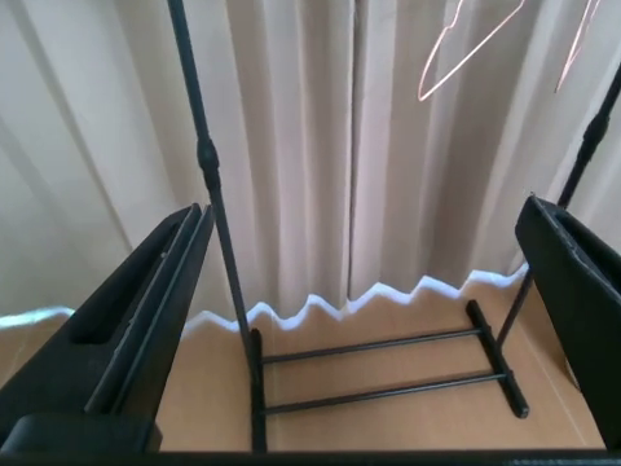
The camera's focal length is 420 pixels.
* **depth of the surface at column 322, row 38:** 88.7 centimeters
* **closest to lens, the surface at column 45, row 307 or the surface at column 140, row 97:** The surface at column 140, row 97
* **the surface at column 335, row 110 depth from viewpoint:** 97.8 centimeters
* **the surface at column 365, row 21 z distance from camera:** 84.0 centimeters
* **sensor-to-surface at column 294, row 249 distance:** 129.1 centimeters
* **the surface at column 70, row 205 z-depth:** 114.9 centimeters
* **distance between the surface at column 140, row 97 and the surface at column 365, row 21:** 52.0 centimeters
